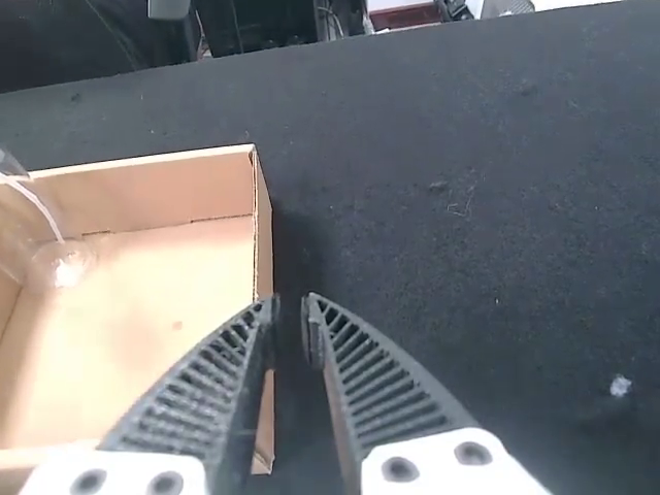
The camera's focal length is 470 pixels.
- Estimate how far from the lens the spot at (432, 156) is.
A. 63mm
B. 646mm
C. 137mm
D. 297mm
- D
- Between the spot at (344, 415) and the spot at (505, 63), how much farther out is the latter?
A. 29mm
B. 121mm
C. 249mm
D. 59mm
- C
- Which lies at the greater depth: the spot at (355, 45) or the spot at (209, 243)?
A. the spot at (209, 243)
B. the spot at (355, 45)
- B
